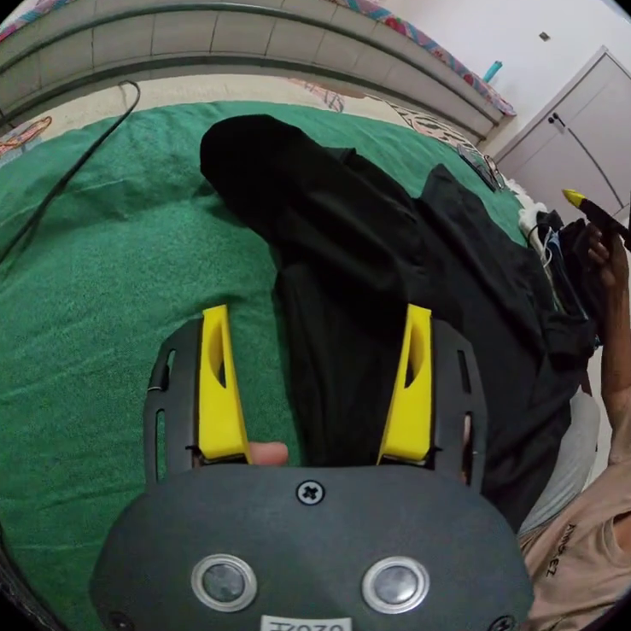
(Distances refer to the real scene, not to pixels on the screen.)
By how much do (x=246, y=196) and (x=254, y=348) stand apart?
0.152 m

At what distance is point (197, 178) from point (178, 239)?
91mm

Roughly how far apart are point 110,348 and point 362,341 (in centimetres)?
21.2

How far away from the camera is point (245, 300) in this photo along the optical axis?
0.202m

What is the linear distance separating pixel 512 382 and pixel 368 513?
0.377 metres

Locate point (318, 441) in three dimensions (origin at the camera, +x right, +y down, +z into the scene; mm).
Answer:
(2, 91, 161)

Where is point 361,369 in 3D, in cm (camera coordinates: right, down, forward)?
(3.9, 4.5, 19.8)

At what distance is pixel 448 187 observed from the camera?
0.405 meters

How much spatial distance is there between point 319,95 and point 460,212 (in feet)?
1.433

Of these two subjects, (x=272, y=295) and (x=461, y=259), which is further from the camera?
(x=461, y=259)

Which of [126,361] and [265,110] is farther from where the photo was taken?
[265,110]

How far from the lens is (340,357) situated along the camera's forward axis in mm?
195

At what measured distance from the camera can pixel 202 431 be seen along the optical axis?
67 millimetres

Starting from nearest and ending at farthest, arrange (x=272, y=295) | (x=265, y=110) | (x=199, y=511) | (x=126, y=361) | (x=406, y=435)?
(x=199, y=511) → (x=406, y=435) → (x=126, y=361) → (x=272, y=295) → (x=265, y=110)

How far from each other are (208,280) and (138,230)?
0.101 meters

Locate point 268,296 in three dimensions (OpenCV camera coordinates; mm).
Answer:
(-42, -17, 210)

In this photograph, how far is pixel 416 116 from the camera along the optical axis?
642 millimetres

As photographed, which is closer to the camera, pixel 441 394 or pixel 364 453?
pixel 441 394

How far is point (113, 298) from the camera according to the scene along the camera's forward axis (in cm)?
16.2

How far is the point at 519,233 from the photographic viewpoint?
56.1cm

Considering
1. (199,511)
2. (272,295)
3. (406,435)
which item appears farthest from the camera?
(272,295)

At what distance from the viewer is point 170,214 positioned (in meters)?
0.212

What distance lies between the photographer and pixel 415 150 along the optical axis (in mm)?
443
